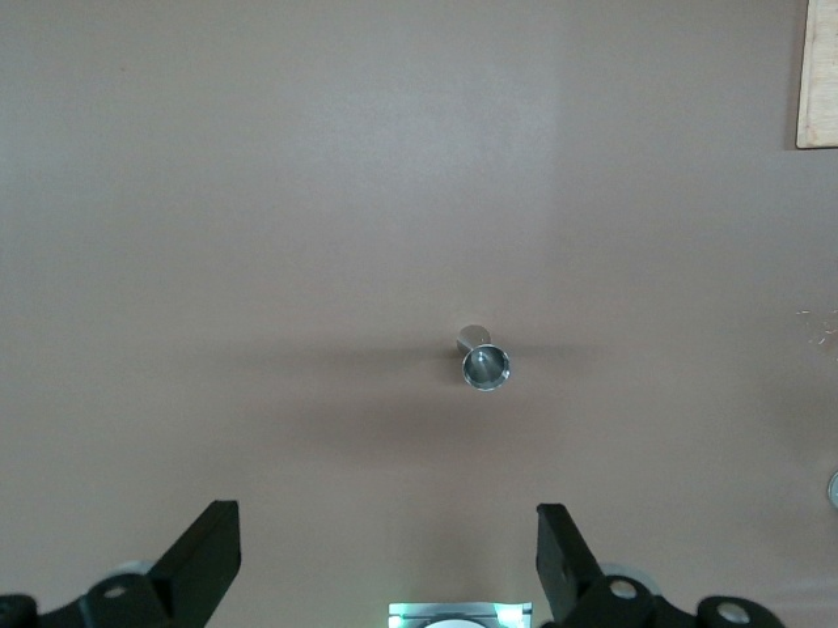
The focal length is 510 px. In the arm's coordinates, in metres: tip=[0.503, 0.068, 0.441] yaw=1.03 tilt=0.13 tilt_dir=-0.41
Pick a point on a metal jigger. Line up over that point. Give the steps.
Metal jigger: at (487, 360)
Where the gripper would land: (407, 289)
Offset right in the image ≈ 0.081 m
Offset up in the image ≈ -0.059 m
Image right, in the arm's axes = (cos(yaw), sin(yaw)) = (cos(1.03), sin(1.03)) = (0.515, 0.857)
Image up, in the arm's axes = (-sin(yaw), cos(yaw)) = (-0.857, 0.515)
Move = offset right × image right + offset up × image up = 0.081 × (0.515, 0.857) + (-0.059) × (-0.857, 0.515) = (0.092, 0.039) m
New position = tip + move = (0.503, 0.068) + (0.092, 0.039) = (0.595, 0.107) m
Length of the move = √(0.092² + 0.039²) = 0.100 m
Lined up before moving (within 0.02 m)? 0.100 ≥ 0.02, so no
